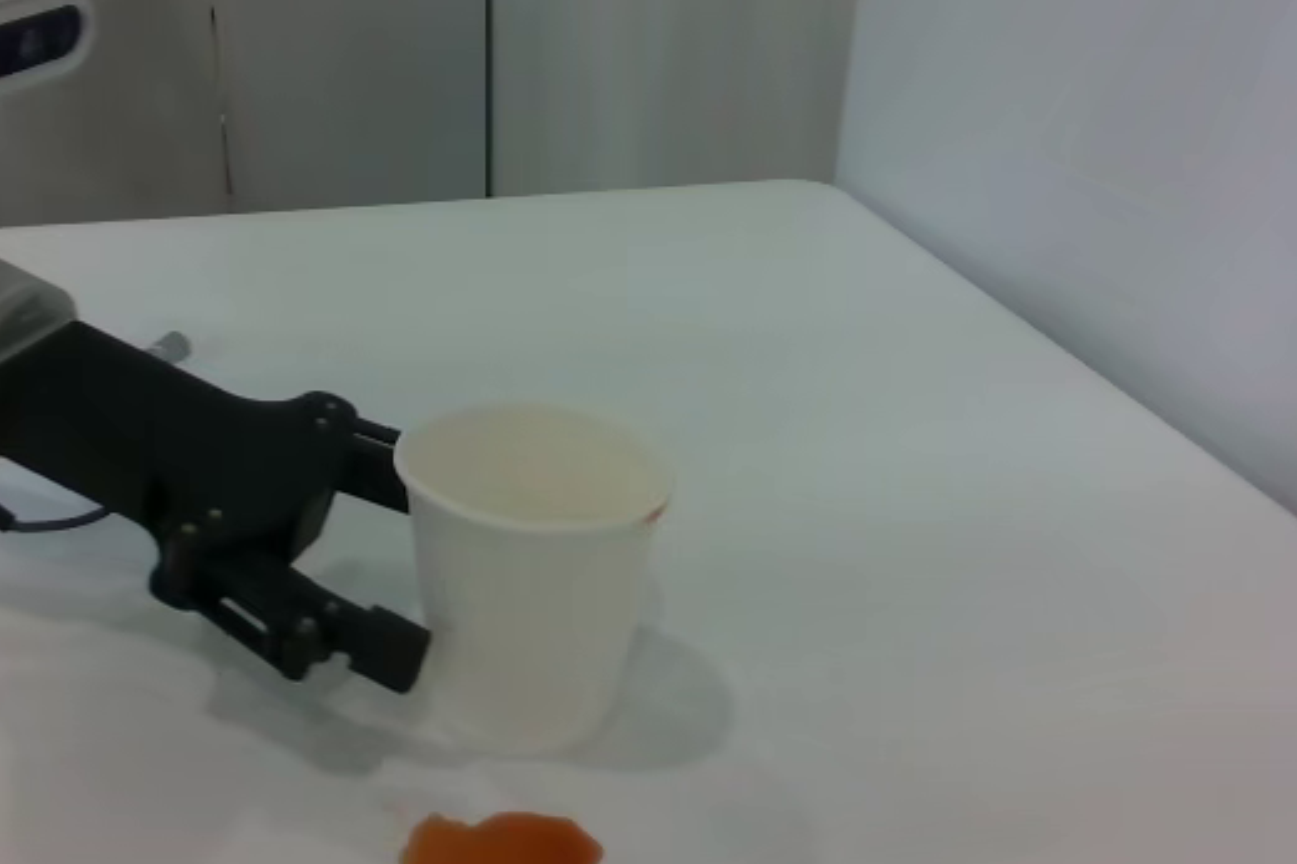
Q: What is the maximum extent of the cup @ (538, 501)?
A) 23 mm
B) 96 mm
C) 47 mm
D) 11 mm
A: B
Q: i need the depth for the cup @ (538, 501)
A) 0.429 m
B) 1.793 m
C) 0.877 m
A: A
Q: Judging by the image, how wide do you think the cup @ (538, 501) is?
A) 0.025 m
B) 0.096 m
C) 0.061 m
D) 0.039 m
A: C
